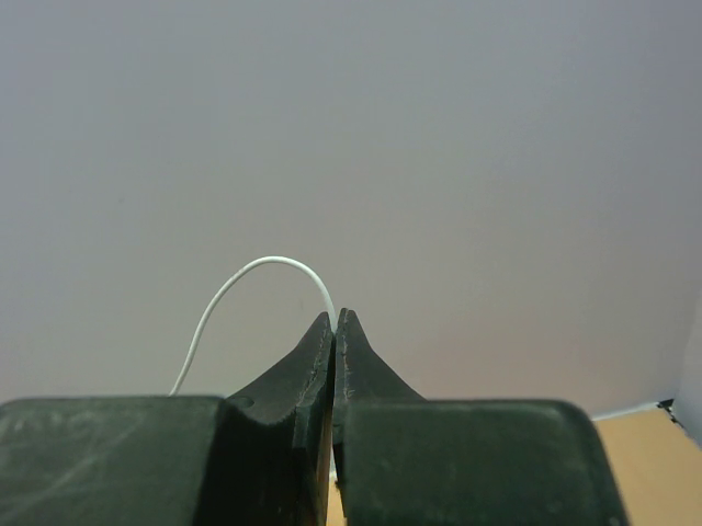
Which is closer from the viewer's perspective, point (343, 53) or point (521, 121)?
point (343, 53)

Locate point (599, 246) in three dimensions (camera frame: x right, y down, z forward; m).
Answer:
(0.301, -0.024, 0.526)

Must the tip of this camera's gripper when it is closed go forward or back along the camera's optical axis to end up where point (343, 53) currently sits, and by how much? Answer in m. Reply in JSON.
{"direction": "forward", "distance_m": 0.240}

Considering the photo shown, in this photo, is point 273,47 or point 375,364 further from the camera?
point 273,47

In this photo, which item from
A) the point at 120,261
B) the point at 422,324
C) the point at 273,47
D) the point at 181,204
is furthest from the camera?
the point at 422,324

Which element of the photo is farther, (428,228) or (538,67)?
(428,228)

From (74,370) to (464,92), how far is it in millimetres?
579

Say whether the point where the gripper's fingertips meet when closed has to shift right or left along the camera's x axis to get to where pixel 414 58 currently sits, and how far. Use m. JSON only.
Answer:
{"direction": "right", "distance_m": 0.062}

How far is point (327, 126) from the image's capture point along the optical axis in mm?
425

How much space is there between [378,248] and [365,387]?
425 mm

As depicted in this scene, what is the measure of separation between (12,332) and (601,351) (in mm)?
775

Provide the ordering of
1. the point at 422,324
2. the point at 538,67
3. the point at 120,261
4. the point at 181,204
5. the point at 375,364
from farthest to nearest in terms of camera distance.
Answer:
the point at 422,324 > the point at 120,261 > the point at 181,204 > the point at 538,67 > the point at 375,364

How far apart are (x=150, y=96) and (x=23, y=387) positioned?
43.6 centimetres

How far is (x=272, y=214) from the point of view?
47.1 centimetres

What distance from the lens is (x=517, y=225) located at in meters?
0.503

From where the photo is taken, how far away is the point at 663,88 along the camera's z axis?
43.6 cm

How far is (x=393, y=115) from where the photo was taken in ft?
1.396

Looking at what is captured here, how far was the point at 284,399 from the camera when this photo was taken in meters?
0.076

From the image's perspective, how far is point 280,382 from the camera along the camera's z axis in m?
0.086

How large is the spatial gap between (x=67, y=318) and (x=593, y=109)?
64.0 cm

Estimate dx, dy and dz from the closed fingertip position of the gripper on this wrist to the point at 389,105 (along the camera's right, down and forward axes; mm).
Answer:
(41, -175, 271)

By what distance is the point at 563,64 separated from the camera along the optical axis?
16.32 inches

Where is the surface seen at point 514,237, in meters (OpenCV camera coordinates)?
(0.191, -0.034, 0.511)

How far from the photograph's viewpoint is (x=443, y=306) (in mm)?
551

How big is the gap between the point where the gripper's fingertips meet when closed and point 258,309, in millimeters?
401

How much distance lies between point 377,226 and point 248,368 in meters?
0.262

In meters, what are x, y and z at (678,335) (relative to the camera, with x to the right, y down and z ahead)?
(0.462, 0.099, 0.608)
